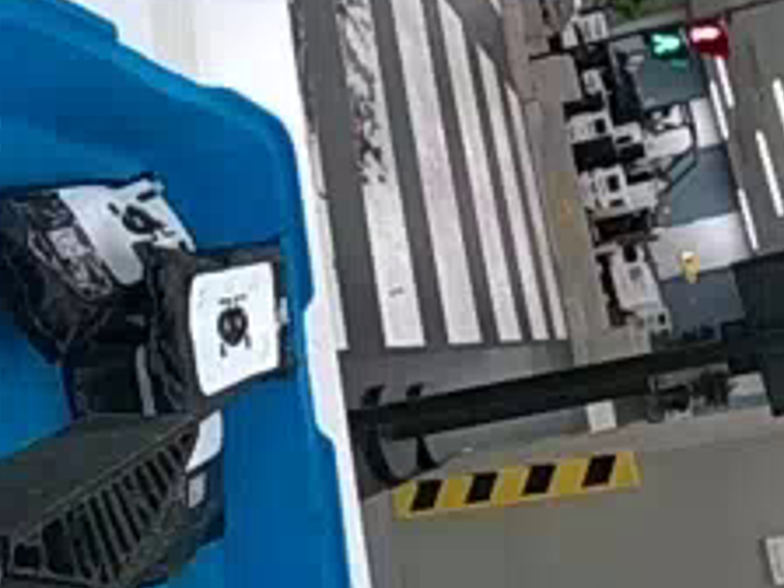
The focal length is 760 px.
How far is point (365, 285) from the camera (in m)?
2.68
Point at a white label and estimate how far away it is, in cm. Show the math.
Position in the image: (232, 295)
Opposite edges: (228, 272), (243, 380)
Size in pixels = √((243 - 228)² + (380 - 272)²) = 109 px
True size ≈ 5.3 cm
Distance from the camera = focal length · true size / size in pixels = 760 · 5.3 / 109 = 37.0 cm
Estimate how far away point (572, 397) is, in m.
1.67
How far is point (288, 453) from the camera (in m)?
0.44
